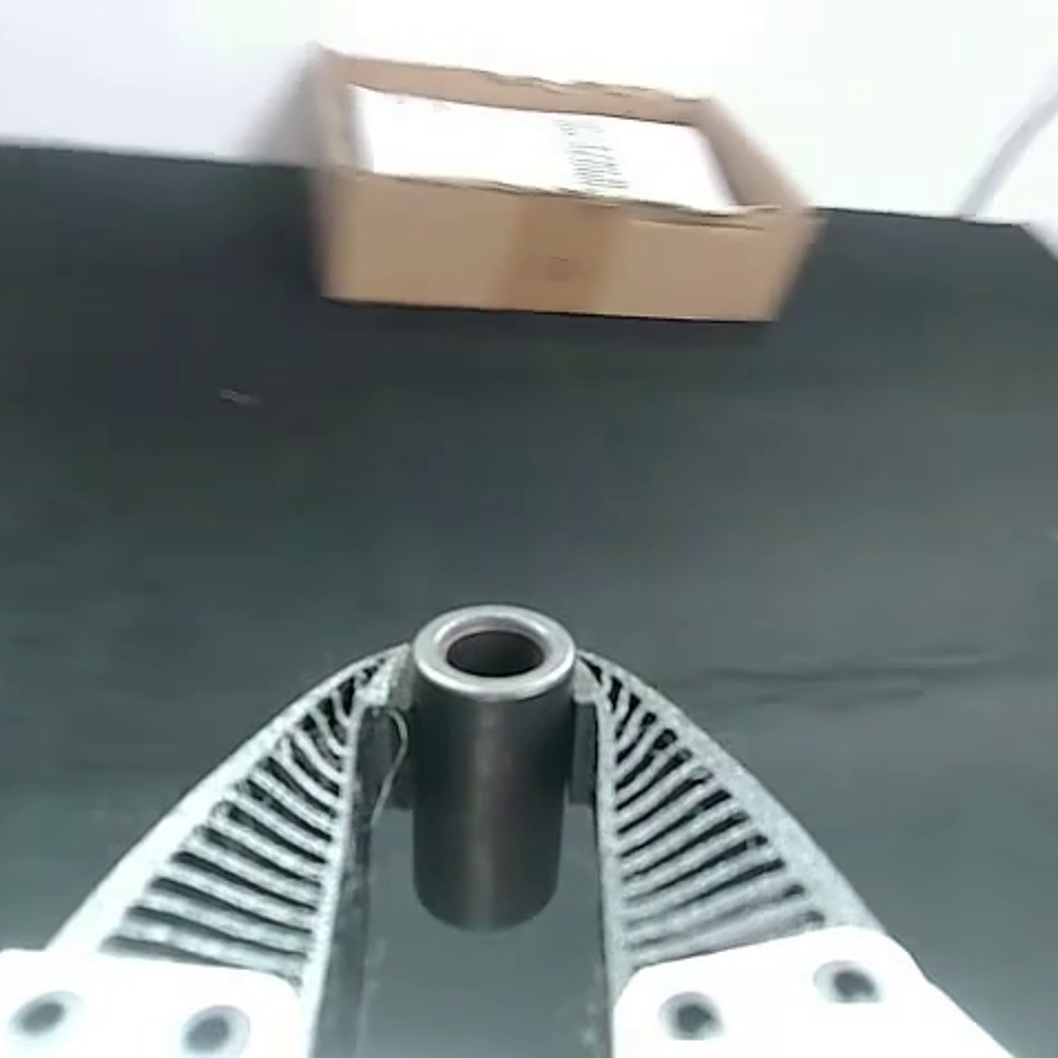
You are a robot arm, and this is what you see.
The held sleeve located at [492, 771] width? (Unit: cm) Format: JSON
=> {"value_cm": 2.0}
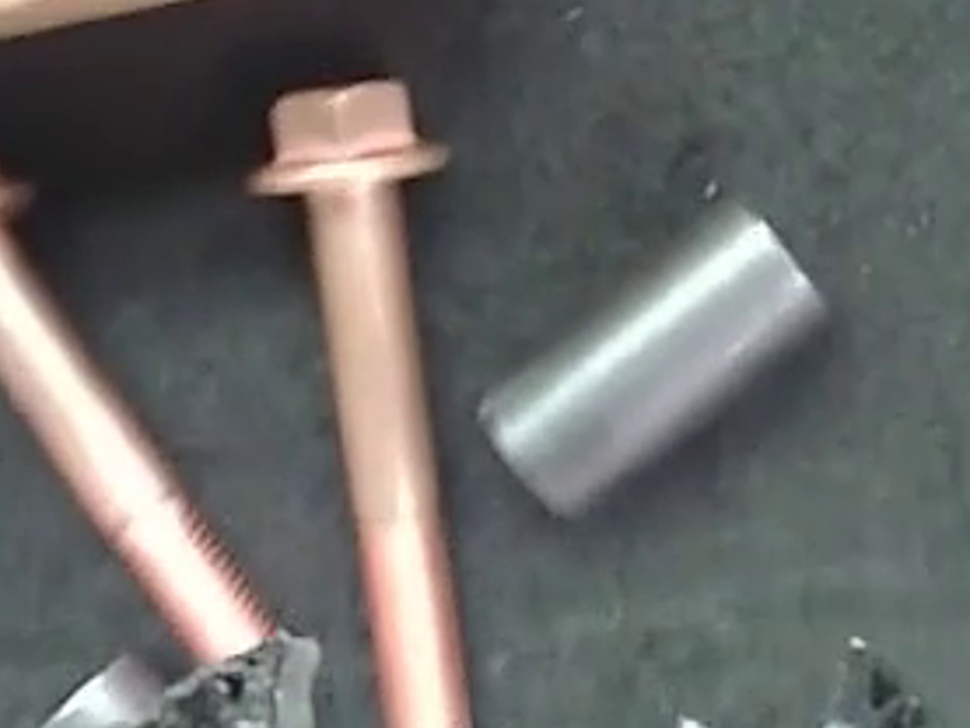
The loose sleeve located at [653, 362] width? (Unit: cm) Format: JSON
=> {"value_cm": 1.6}
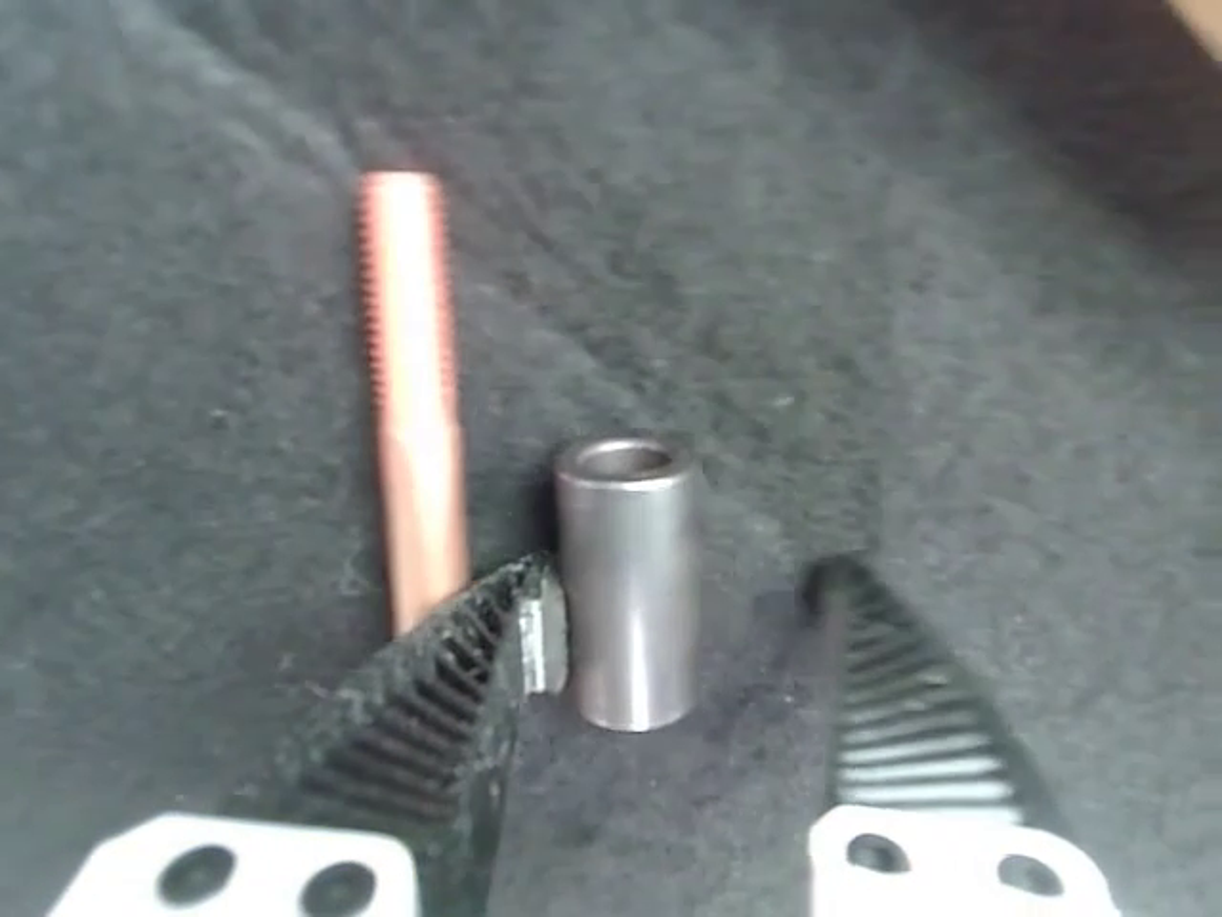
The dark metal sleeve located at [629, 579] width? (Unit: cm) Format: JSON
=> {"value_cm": 1.9}
